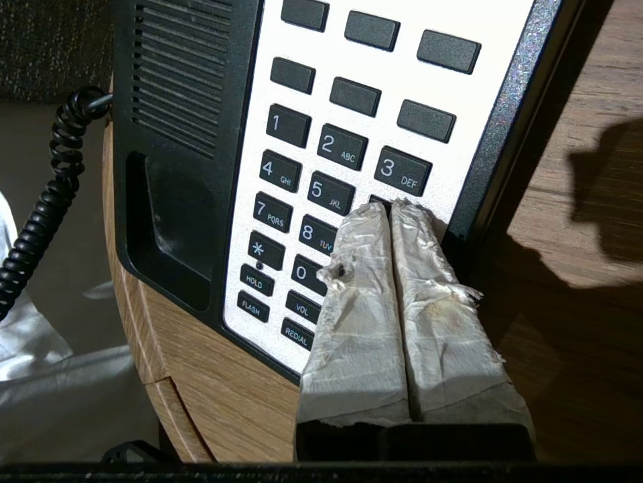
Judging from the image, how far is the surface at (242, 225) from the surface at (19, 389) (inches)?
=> Approx. 21.7 in.
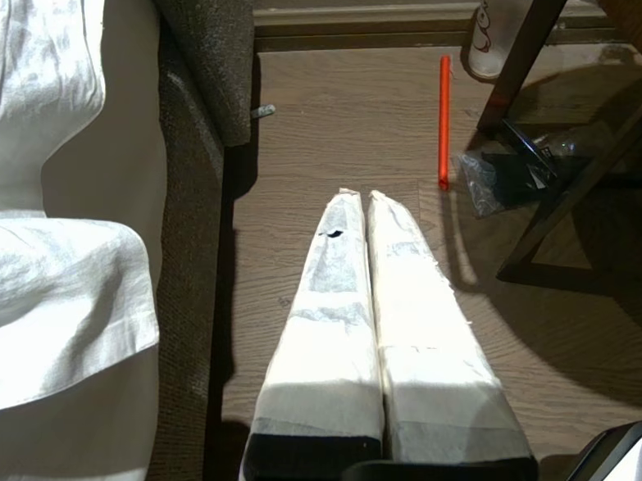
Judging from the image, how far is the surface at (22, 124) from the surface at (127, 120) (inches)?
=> Approx. 6.6 in.
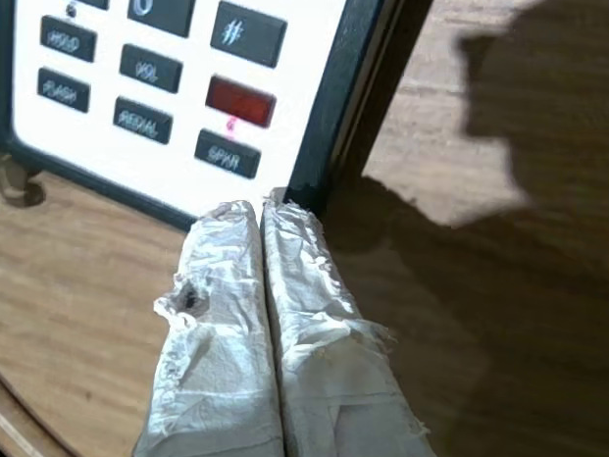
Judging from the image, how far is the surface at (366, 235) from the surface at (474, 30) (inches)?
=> Approx. 2.2 in.
